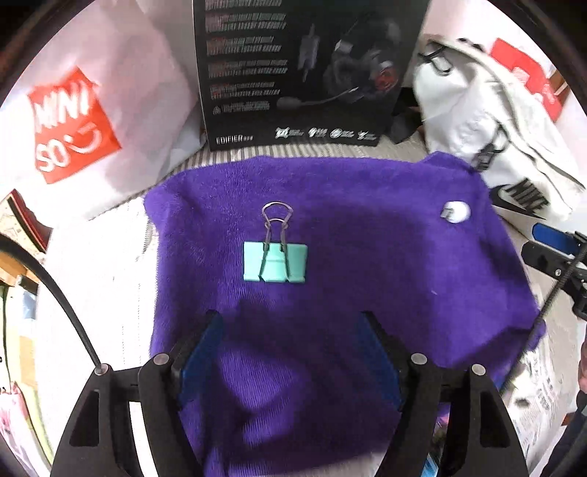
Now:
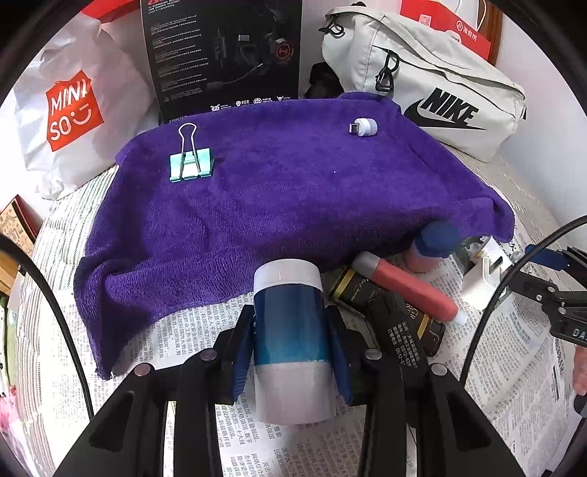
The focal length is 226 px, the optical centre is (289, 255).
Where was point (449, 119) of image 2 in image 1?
[523, 206]
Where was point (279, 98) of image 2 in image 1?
[362, 134]
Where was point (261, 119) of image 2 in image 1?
[356, 181]
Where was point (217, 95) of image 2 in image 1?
[288, 116]
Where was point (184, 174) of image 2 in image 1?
[266, 275]
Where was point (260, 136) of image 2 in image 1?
[351, 207]
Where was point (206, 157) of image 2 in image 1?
[299, 257]
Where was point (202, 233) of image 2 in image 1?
[307, 381]
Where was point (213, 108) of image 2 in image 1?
[279, 133]
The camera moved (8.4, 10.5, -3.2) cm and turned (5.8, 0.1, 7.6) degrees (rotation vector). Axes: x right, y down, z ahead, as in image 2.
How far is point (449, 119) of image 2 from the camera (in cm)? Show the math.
Match in image 1: (523, 206)
Lens distortion: too large to triangulate
Depth by eye ≈ 22.1 cm
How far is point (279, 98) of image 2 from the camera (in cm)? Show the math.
Match in image 1: (362, 134)
Lens distortion: too large to triangulate
Depth by eye ≈ 28.1 cm
